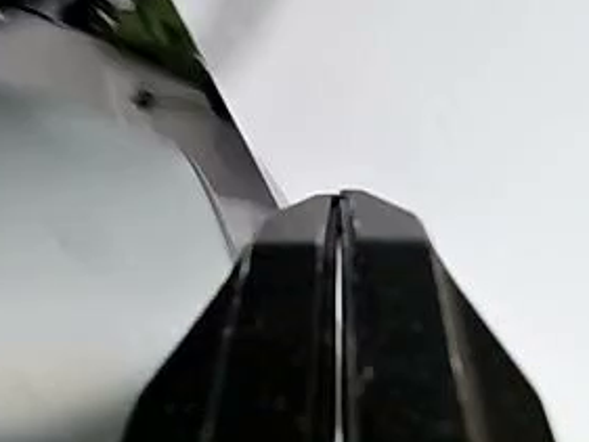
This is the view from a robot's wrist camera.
<question>Less than 20 in from the camera: is that where the spot at (214,78) is? Reply YES or NO.</question>
<answer>YES</answer>
<question>What is the distance between the camera and the spot at (334,78)?</question>
<answer>Close to 11.9 in.</answer>
<question>Say how far the spot at (183,344) is from the spot at (581,258).</question>
<answer>6.0 in or so.</answer>
<question>How far off is the spot at (581,258) from whoever took this picture?</question>
<answer>Approximately 7.3 in.</answer>
